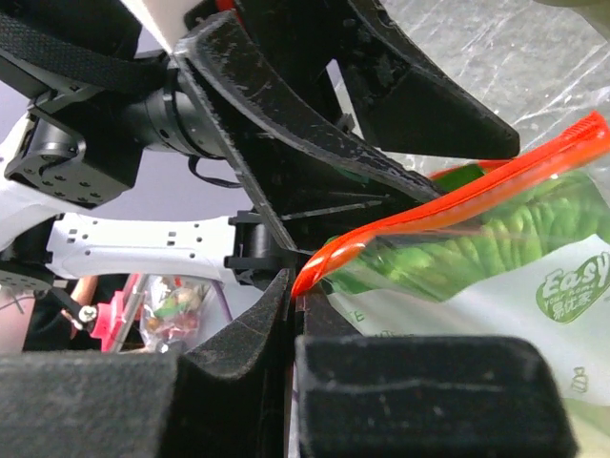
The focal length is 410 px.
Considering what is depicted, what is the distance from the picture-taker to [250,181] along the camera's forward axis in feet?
0.524

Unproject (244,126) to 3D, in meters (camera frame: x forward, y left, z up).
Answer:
(0.148, 0.022, 0.037)

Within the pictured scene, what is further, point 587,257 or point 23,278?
point 23,278

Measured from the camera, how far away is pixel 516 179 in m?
0.129

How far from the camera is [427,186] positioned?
15.3cm

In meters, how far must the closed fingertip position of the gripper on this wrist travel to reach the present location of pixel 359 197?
0.041

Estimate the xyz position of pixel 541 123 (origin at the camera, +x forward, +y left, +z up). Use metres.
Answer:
(0.357, -0.209, 0.093)

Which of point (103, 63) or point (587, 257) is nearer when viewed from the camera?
point (587, 257)

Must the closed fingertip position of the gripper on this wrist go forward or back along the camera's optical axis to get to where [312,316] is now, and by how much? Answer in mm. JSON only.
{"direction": "back", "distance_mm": 50}

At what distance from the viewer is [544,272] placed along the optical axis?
14.0 centimetres

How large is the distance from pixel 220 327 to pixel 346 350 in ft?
2.539

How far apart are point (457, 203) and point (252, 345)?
3.36 inches

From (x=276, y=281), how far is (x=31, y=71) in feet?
0.486

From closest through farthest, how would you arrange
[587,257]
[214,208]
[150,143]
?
1. [587,257]
2. [150,143]
3. [214,208]

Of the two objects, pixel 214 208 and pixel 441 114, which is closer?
pixel 441 114

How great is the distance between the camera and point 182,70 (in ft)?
0.427

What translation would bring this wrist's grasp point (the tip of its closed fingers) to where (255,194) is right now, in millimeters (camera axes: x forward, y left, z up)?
(15, 17, 32)

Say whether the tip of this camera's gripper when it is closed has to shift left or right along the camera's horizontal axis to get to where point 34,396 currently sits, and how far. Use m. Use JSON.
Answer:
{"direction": "left", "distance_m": 0.019}

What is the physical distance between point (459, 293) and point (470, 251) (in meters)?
0.015

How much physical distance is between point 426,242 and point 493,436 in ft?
0.366

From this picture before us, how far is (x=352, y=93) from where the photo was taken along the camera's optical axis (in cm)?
19.8

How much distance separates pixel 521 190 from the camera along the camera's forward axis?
0.132 metres

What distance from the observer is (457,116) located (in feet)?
0.584

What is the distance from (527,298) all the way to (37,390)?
0.481ft

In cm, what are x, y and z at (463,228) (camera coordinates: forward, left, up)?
(13.8, -5.3, 0.0)

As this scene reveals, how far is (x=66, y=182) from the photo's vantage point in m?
0.251

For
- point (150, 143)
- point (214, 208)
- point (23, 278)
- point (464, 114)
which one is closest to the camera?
point (464, 114)
